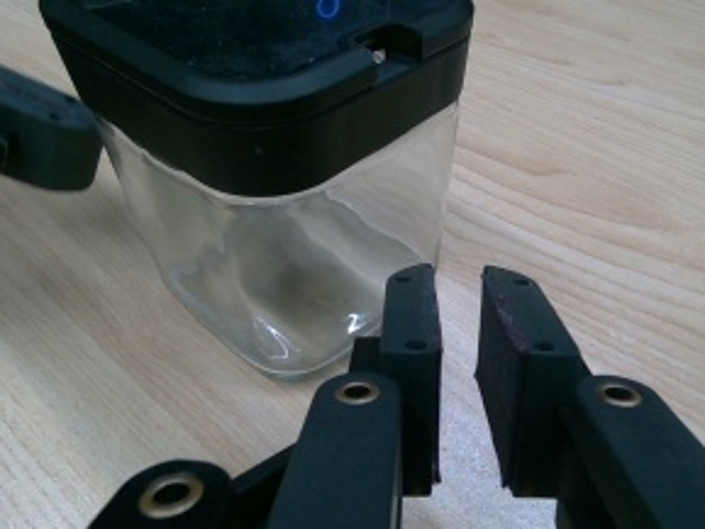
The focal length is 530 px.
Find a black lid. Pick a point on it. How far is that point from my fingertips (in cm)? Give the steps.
Where the fingertips would meet: at (455, 323), depth ~ 11.2 cm
Black lid: at (262, 91), depth ~ 9.6 cm
Ahead = object depth - fingertip depth = 9.6 - 11.2 = -1.6 cm
Right of the fingertips ~ -3.6 cm
Down from the fingertips ~ -4.3 cm
Distance = sqrt(ahead**2 + right**2 + down**2) = sqrt((-1.6)**2 + (-3.6)**2 + (-4.3)**2) = 5.8 cm
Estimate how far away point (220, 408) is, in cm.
14.2
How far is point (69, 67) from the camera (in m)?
0.12
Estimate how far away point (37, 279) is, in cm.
16.9
